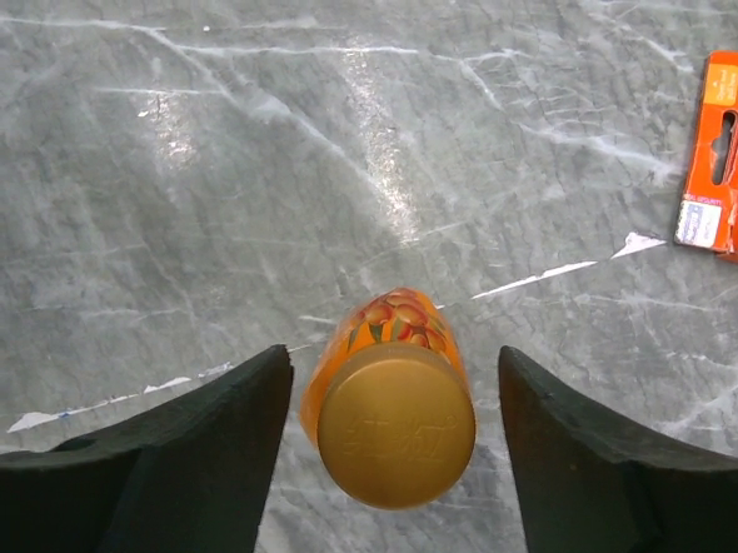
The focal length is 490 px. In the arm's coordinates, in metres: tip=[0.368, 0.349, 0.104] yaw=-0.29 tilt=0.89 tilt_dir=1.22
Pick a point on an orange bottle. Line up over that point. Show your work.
Orange bottle: pixel (388, 416)
Where the gripper would land: (392, 358)
Error right in the picture ≈ -0.001 m
Error up in the picture ≈ -0.010 m
Picture right, in the arm's axes = (cos(yaw), sin(yaw)) = (cos(-0.29), sin(-0.29)) = (0.958, -0.286)
Picture up, in the arm's axes = (-sin(yaw), cos(yaw)) = (0.286, 0.958)
Move = error right × picture right + error up × picture up = -0.001 × (0.958, -0.286) + (-0.010) × (0.286, 0.958) = (-0.004, -0.009) m
Target = tip + move = (0.368, 0.349) + (-0.004, -0.009) = (0.364, 0.340) m
Length of the move = √((-0.004)² + (-0.009)²) = 0.010 m
Already lined up (within 0.02 m)? 0.010 < 0.02, so yes
